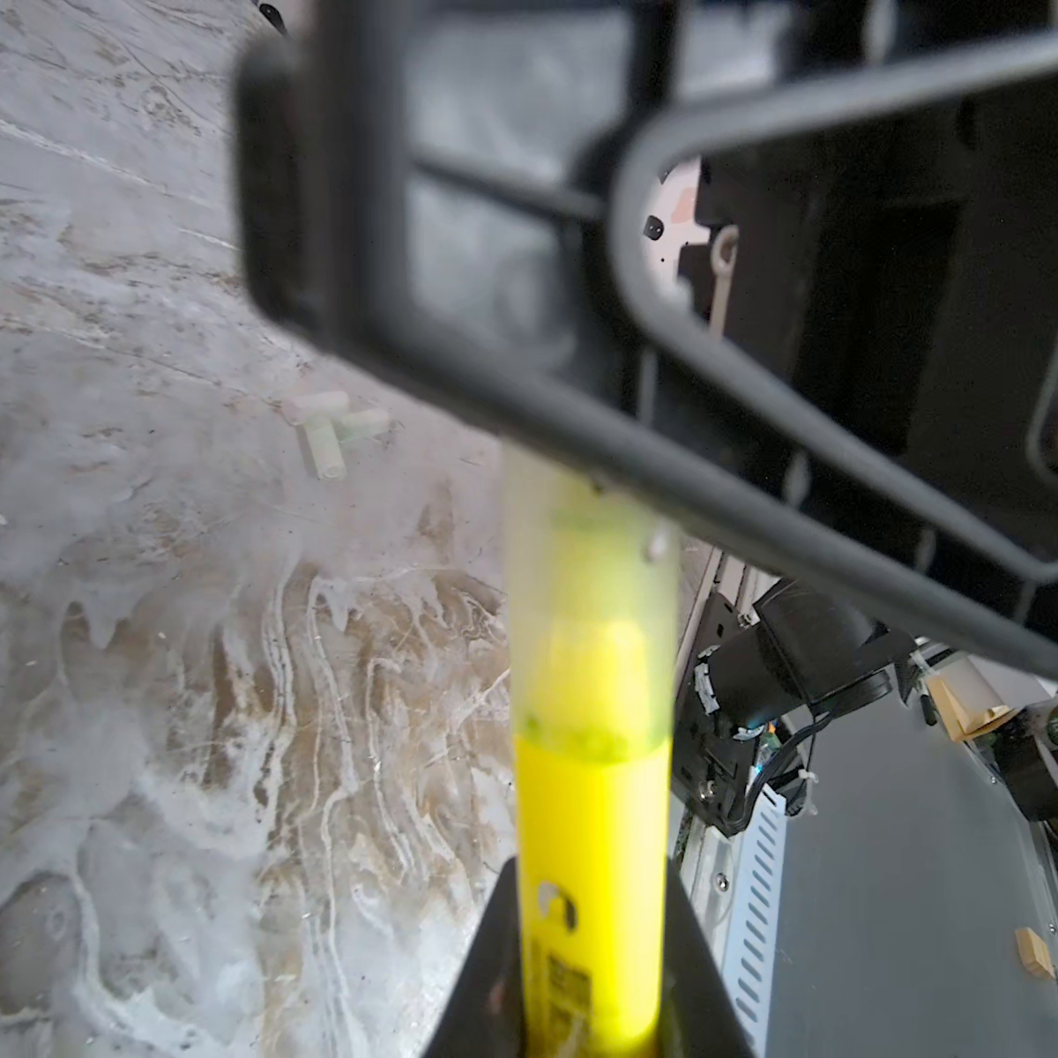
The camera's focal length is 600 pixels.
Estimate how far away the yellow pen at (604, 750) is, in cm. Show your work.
Actual size ≈ 1.6 cm
Opposite edges: (514, 752), (671, 749)
Apparent size = √((671 - 514)² + (752 - 749)²) = 157 px
Depth = focal length · actual size / apparent size = 600 · 1.6 / 157 = 6.1 cm
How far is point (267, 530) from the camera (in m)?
0.304
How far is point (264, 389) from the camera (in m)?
0.347
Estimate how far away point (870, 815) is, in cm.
52.7
